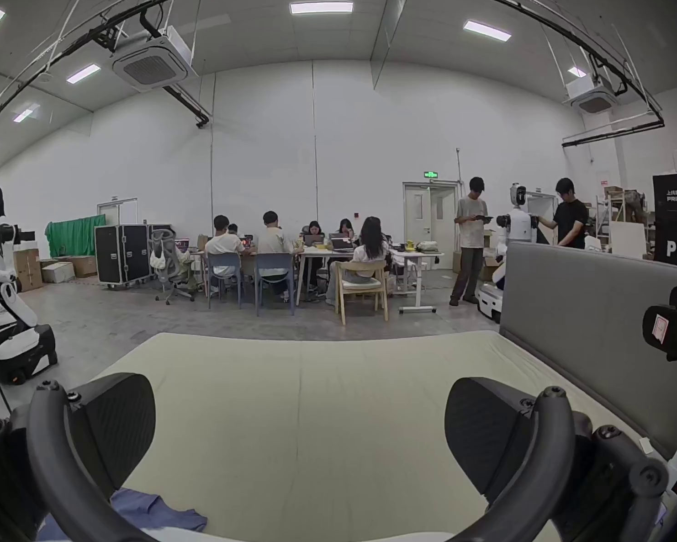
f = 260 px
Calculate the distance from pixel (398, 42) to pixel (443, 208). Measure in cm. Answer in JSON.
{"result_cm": 434.1}
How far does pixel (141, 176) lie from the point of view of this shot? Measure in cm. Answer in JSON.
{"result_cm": 543.2}
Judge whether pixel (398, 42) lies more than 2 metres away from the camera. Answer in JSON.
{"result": true}
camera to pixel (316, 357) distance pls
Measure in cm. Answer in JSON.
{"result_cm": 117.9}
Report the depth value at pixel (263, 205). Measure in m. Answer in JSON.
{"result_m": 5.848}
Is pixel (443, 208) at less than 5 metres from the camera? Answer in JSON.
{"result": false}
